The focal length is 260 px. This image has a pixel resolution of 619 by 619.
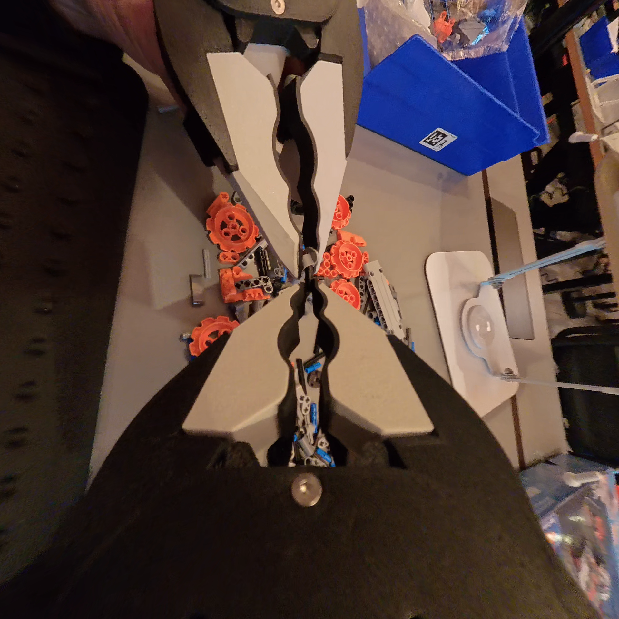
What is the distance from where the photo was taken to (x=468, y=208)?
42.6 cm

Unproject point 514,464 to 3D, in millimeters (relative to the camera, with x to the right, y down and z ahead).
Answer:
(295, 223, 374)

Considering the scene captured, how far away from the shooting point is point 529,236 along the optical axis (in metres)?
0.530

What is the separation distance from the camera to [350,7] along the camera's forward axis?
11.9 centimetres

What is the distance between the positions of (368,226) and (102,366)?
0.276 metres

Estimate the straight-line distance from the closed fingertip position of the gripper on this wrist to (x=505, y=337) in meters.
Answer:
0.401

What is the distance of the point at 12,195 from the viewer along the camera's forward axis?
0.140 meters

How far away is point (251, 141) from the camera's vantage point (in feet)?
0.379

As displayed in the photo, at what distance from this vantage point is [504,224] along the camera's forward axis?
48.1 cm

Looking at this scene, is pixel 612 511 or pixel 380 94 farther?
pixel 612 511

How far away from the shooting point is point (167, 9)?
91 mm

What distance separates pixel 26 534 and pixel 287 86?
0.246 meters

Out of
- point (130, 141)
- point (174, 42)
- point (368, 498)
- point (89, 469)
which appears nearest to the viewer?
point (368, 498)

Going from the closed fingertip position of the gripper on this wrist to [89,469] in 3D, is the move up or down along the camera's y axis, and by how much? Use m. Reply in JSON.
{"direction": "down", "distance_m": 0.109}

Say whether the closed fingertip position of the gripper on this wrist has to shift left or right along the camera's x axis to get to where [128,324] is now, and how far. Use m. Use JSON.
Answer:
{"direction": "left", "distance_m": 0.121}

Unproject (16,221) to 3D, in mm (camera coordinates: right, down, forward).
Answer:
(-157, -47, 139)

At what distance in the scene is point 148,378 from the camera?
6.83 inches

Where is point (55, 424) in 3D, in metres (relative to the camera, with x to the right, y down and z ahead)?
(-0.132, 0.060, 0.135)

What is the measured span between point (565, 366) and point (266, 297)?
1.396 m

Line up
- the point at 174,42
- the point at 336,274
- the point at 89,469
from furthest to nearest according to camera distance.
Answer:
the point at 336,274 → the point at 89,469 → the point at 174,42

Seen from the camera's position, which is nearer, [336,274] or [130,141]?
[130,141]

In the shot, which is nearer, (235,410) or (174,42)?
(235,410)

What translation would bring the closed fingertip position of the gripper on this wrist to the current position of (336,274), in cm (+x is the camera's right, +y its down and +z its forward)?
(2.6, -2.0, 10.4)

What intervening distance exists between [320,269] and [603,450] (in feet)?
4.619

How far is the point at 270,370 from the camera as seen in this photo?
0.260 feet

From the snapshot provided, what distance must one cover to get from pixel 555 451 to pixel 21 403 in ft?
2.191

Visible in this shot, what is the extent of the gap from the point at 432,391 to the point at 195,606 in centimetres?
6.6
